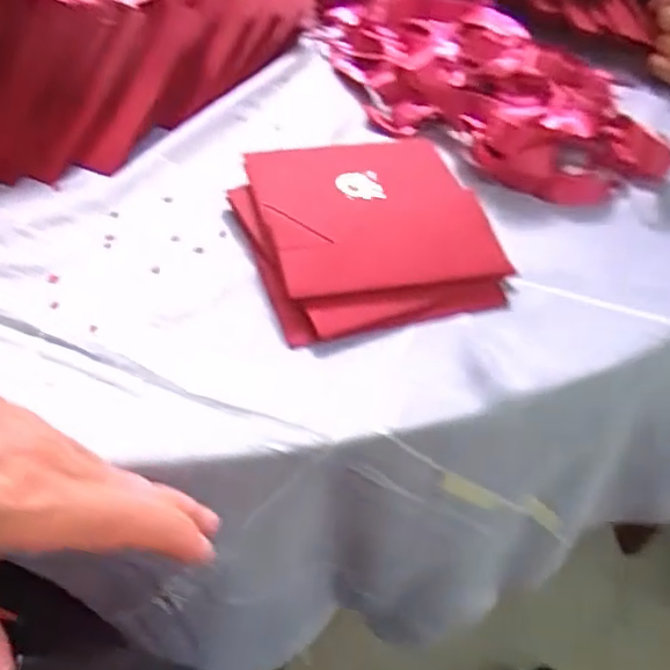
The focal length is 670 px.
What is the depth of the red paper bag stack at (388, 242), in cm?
41.3
